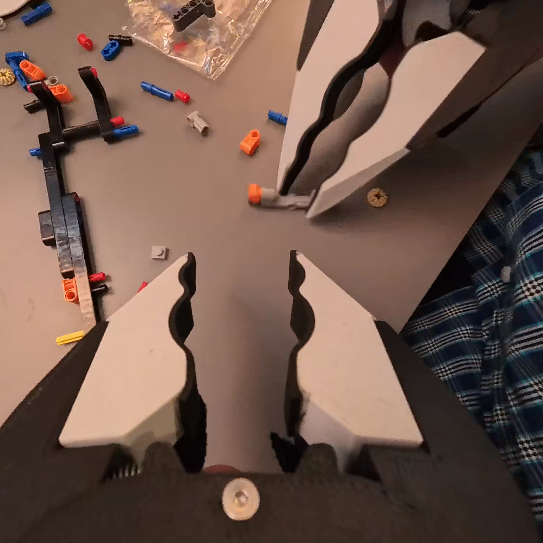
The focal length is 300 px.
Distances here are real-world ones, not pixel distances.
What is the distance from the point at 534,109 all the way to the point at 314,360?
27.5 cm

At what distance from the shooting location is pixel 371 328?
0.09 meters

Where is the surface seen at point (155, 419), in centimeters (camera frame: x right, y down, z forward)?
(-2.5, 3.2, 6.2)

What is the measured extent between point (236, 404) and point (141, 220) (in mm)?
130

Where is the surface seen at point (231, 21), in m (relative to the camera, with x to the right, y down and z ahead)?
(-0.032, -0.188, 0.239)

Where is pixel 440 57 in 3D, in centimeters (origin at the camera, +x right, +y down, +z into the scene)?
(6.7, -8.6, 13.6)

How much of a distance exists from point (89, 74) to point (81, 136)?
3.8cm

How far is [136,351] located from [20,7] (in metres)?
0.31

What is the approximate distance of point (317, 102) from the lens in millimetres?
163

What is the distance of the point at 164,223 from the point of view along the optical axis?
0.19m

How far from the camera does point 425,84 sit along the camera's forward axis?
14.1 cm

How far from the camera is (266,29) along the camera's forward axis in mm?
242

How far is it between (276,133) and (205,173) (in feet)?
0.19

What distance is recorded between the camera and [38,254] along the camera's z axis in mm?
180

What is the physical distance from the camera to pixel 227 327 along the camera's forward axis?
0.593 ft

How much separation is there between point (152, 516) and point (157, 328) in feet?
0.16

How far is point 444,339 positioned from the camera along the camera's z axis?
0.21 metres

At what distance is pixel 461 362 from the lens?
0.650 feet
